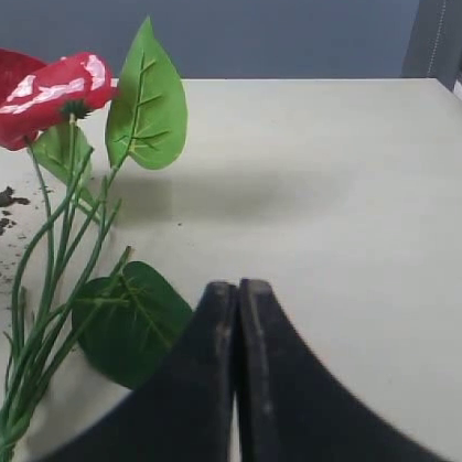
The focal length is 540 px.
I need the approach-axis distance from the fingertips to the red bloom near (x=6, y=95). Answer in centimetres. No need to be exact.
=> Something like 35cm.
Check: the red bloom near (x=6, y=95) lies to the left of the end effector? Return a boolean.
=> true
